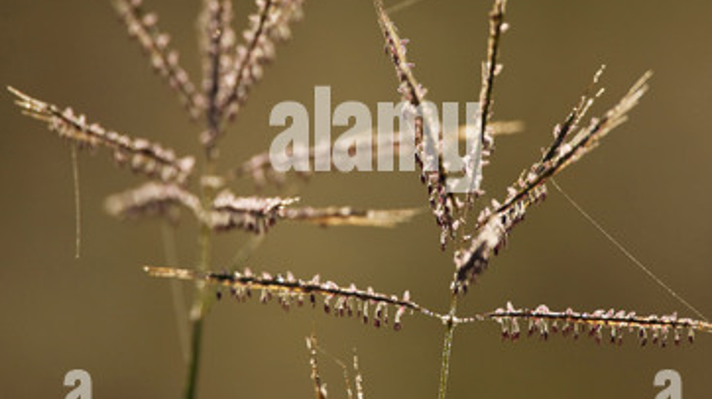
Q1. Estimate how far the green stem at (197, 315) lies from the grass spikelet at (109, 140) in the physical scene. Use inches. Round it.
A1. In the real scene, the grass spikelet at (109, 140) and the green stem at (197, 315) are separated by 1 in, point to point.

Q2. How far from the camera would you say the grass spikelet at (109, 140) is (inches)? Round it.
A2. The image puts the grass spikelet at (109, 140) at a depth of 6 in.

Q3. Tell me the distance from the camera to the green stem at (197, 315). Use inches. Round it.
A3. The camera sees the green stem at (197, 315) at a depth of 6 in.

